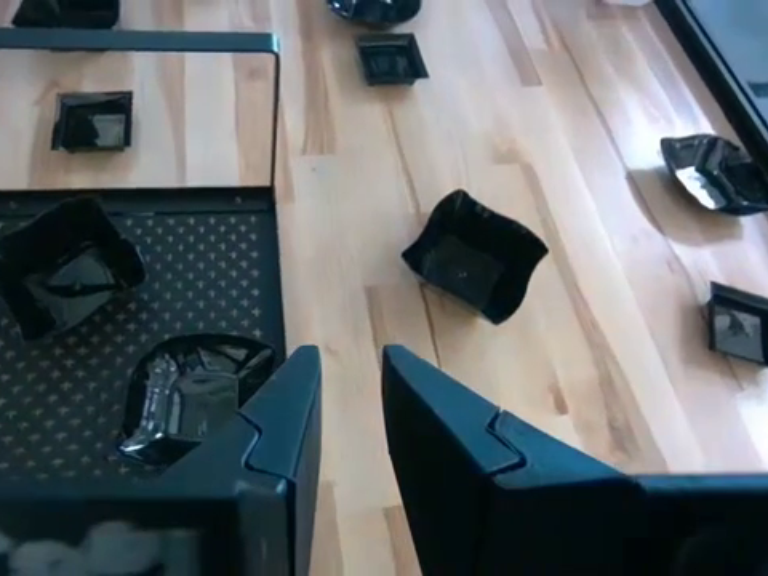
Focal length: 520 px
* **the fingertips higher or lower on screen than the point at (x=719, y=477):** Higher.
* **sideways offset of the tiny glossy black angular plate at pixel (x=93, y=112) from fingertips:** Left: 7.8 inches.
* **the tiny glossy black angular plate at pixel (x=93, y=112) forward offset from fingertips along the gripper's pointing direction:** 14.3 inches.
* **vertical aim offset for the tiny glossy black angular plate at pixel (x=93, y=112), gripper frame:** Up: 1.5 inches.
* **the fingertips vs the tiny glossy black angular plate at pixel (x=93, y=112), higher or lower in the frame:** Lower.
